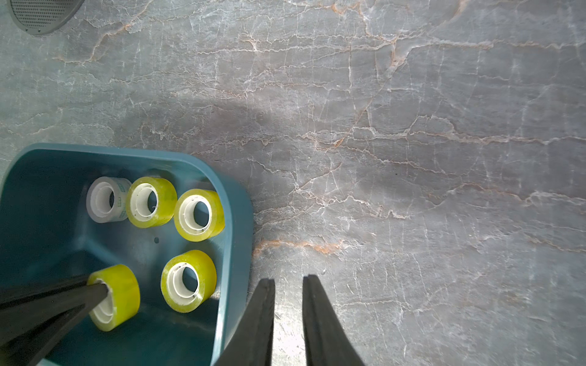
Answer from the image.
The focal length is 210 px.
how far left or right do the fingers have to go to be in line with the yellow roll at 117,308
Left: 0.148 m

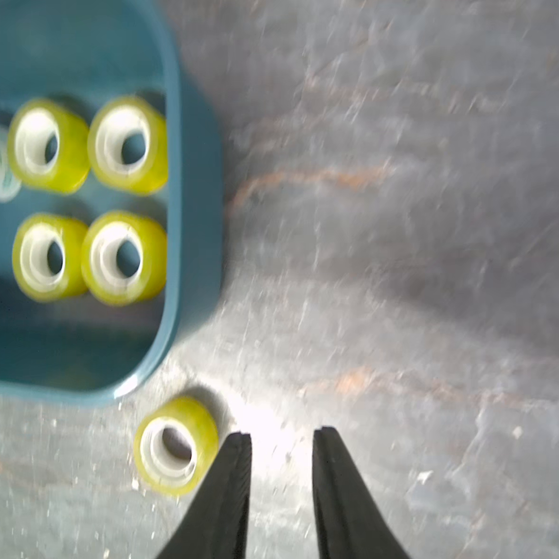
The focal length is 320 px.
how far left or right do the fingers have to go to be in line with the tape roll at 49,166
Left: 0.143 m

